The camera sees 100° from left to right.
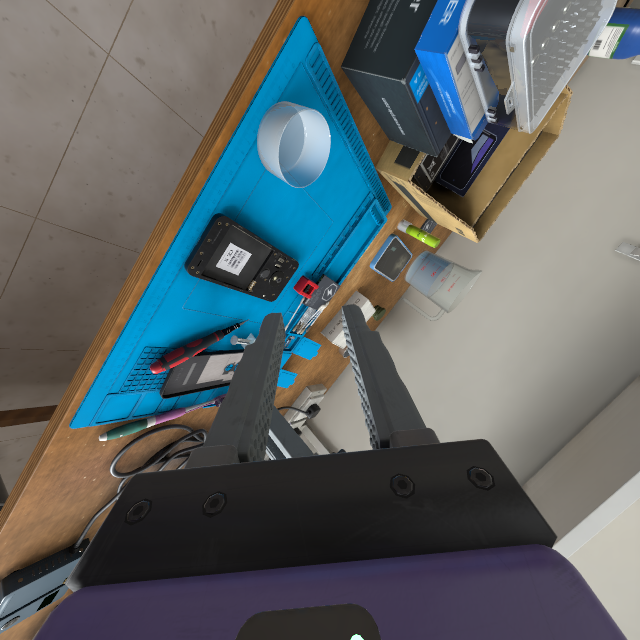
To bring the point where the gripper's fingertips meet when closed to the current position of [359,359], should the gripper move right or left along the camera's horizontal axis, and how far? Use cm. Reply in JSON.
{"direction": "right", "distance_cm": 2.1}

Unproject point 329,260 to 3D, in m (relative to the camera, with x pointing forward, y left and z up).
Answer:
(0.428, -0.015, 0.096)

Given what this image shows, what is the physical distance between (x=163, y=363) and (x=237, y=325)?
0.099 m

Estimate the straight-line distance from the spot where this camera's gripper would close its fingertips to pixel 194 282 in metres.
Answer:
0.178

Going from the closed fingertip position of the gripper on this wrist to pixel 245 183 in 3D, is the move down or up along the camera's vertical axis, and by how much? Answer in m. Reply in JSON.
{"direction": "up", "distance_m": 0.132}

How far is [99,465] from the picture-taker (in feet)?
1.172

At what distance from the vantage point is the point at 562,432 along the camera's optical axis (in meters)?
0.619

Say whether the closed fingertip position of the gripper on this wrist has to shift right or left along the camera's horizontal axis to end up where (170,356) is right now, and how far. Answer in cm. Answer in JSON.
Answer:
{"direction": "left", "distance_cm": 16.8}

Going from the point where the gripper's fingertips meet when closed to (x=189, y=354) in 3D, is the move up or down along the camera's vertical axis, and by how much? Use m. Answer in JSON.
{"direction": "down", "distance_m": 0.041}

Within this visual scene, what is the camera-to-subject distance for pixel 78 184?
28.75 inches

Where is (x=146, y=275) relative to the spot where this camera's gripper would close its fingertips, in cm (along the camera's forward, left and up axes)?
(7.9, 15.7, 4.2)

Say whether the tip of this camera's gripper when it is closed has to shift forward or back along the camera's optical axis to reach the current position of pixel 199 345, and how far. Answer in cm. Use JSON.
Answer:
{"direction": "forward", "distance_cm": 15.8}

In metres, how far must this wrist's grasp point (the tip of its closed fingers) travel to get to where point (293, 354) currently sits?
0.396

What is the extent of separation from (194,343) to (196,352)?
0.037 feet

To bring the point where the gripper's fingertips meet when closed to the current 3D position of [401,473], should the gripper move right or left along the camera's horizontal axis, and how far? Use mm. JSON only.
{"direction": "right", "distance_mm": 21}

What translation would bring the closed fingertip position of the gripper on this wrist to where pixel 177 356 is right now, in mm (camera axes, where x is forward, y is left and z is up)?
(141, 162, -42)

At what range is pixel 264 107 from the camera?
0.227m

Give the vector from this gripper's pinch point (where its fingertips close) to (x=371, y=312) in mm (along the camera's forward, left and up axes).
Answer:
(450, -124, 18)

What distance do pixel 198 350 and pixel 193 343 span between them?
0.034 feet

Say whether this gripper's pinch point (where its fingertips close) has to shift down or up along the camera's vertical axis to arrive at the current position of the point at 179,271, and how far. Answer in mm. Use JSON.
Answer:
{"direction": "up", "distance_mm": 49}
